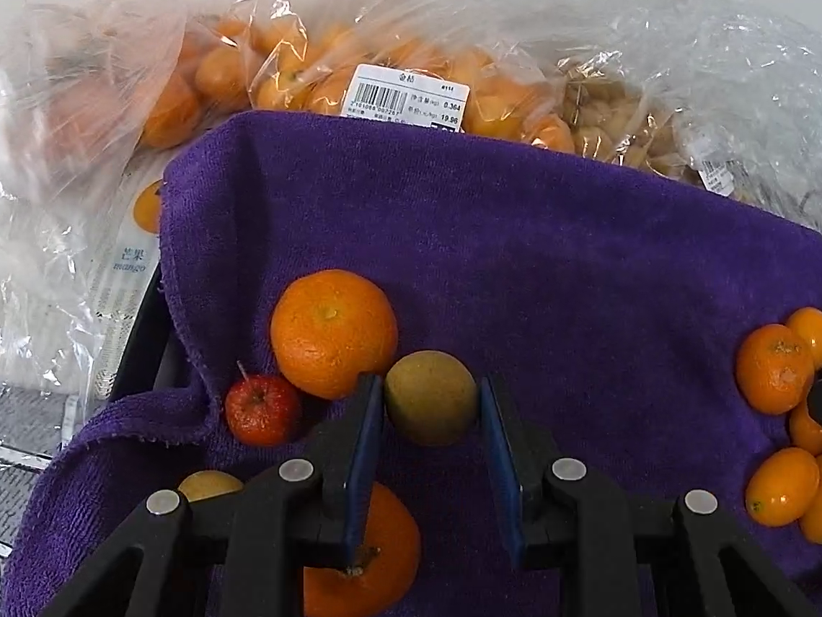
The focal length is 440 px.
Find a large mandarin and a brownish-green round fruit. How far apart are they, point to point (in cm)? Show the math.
Large mandarin: at (333, 331), depth: about 12.1 cm
Brownish-green round fruit: at (430, 396), depth: about 11.1 cm
Offset in the image plane: about 3.1 cm
Depth offset = 12.1 - 11.1 = 1.0 cm
Total distance = sqrt(offset in the image plane^2 + depth offset^2) = sqrt(3.1^2 + 1.0^2) = 3.3 cm
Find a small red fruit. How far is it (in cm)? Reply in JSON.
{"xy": [263, 410], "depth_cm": 11.5}
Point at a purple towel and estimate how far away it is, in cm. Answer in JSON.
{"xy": [509, 263], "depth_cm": 17.8}
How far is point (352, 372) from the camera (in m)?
0.124
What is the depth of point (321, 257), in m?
0.165
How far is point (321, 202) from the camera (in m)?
0.171
